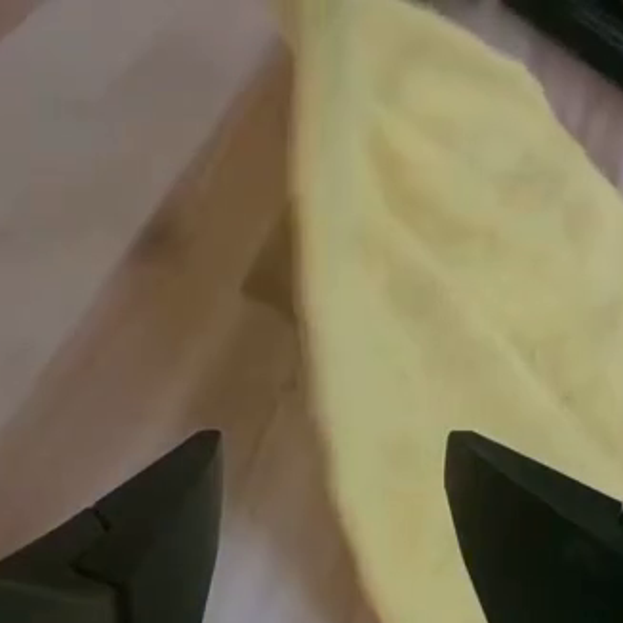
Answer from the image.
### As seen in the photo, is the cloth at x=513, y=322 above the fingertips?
yes

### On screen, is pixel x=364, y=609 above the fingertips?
no

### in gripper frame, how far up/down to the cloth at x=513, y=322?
down 3.1 cm

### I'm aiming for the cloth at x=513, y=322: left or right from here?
right

